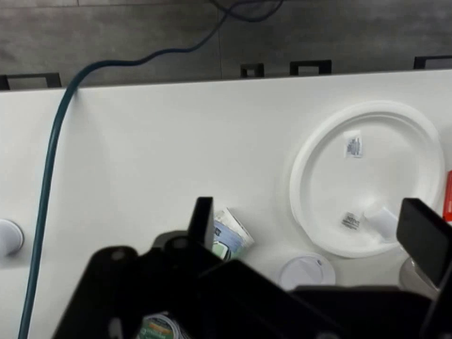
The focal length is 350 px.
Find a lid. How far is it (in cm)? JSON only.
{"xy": [306, 272], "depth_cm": 51.1}
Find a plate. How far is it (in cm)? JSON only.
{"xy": [384, 165], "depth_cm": 48.7}
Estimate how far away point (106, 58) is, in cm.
118.6
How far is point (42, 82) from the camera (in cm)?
100.3
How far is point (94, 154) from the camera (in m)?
0.435
